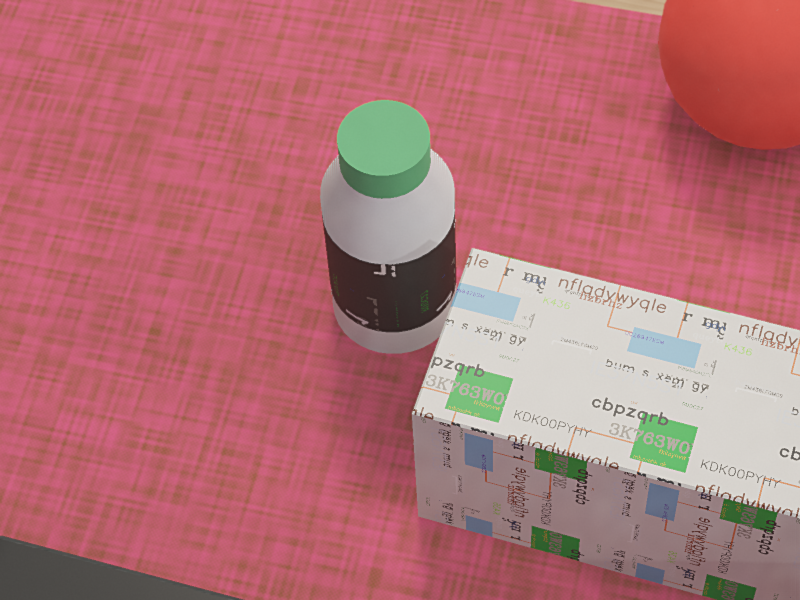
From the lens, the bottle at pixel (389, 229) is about 67.2 centimeters away.
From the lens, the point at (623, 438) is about 63.0 centimeters away.
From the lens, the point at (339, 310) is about 73.1 centimeters away.
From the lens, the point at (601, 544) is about 67.4 centimeters away.
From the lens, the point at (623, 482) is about 63.2 centimeters away.
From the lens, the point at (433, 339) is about 73.6 centimeters away.
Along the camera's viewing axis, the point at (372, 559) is 69.4 centimeters out.
